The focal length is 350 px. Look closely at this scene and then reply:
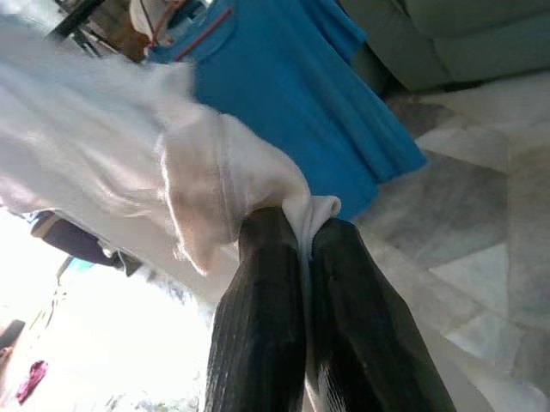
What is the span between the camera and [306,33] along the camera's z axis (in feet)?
2.552

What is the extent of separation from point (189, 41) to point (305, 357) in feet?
2.898

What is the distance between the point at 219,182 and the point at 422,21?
1.029m

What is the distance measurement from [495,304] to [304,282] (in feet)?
2.670

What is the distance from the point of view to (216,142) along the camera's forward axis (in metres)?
0.089

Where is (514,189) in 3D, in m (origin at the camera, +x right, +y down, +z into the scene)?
(0.586, -0.040, 0.841)

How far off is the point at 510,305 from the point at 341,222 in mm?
802

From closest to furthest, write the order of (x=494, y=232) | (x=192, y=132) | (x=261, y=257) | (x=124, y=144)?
(x=261, y=257) → (x=192, y=132) → (x=124, y=144) → (x=494, y=232)

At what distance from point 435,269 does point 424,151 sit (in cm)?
41.1

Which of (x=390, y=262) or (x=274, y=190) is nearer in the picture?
(x=274, y=190)

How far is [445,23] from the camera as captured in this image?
0.886 meters

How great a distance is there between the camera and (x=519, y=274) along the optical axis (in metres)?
0.733

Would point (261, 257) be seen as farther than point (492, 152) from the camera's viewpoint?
No

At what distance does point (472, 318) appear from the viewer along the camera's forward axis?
73.0 cm

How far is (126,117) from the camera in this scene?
121 millimetres

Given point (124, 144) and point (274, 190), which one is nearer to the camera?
point (274, 190)

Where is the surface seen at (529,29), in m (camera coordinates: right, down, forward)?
(0.614, -0.428, 0.830)

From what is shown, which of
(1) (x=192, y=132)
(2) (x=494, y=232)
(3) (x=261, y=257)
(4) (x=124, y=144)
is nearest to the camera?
(3) (x=261, y=257)

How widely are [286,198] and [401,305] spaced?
0.125 ft

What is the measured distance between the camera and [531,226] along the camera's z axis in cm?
78.0

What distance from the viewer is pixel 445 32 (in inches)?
35.77

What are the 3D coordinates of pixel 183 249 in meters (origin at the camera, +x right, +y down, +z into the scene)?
(-0.029, 0.014, 0.106)

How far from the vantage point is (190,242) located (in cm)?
10.1
